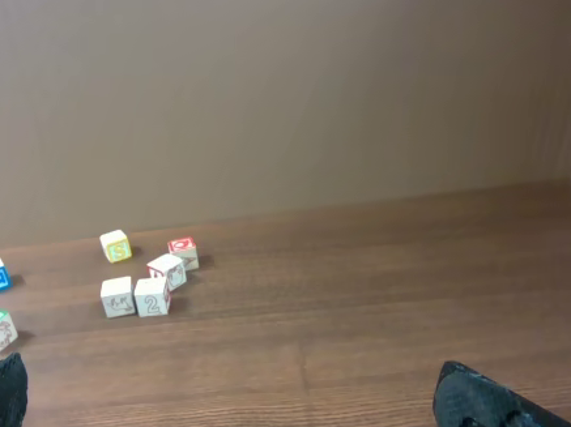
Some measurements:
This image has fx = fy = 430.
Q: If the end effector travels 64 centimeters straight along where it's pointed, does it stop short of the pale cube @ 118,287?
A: nope
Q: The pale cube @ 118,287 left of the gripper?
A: yep
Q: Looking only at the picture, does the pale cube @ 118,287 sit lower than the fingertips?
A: nope
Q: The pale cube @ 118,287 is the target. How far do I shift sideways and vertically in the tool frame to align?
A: 12.0 centimeters left and 17.2 centimeters down
